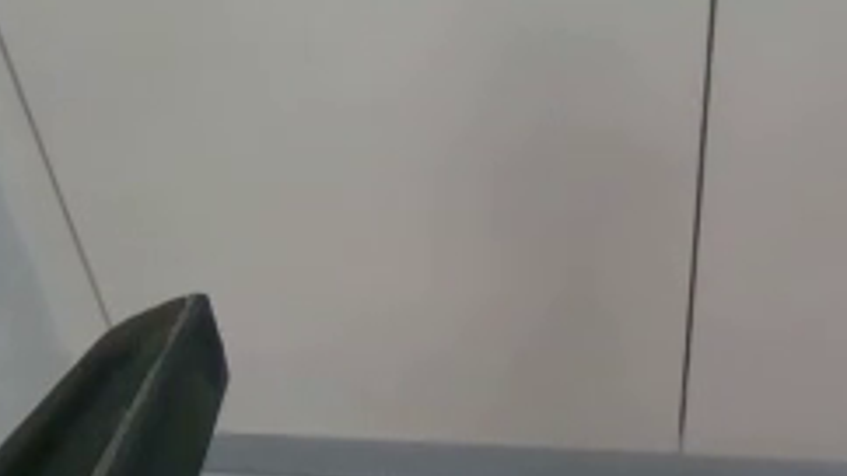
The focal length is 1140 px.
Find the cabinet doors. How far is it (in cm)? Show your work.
Pixel: (498, 50)
Edges: (26, 92), (701, 92)
Apparent size = 701 - 26 = 675 px
True size: about 40.7 cm
Distance from the camera = focal length * true size / apparent size = 1140 * 40.7 / 675 = 68.7 cm
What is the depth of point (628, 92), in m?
0.647
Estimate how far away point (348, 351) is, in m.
0.820
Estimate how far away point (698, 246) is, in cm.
72.4
